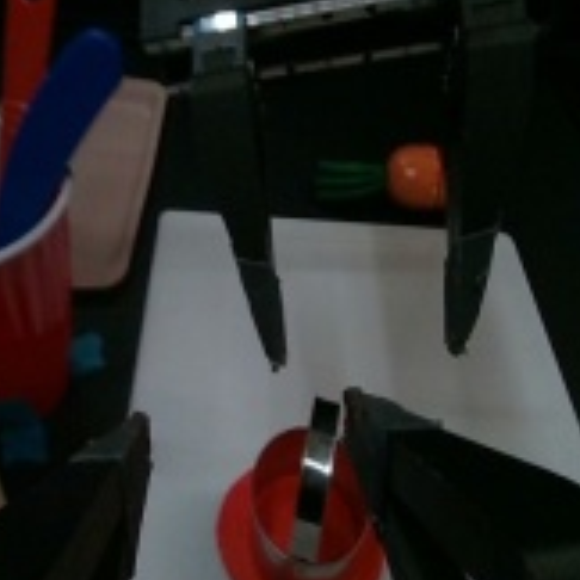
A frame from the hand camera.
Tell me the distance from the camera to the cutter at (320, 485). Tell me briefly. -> Depth: 9.4 in.
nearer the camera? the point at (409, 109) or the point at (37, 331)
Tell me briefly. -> The point at (37, 331) is nearer.
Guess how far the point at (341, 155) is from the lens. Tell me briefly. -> The camera is 20.6 in from the point at (341, 155).
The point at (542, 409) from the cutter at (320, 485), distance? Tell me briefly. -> 7.9 in
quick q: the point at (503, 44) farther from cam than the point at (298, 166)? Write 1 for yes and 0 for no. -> 0
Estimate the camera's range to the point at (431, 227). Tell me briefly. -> It's roughly 18.7 in from the lens.
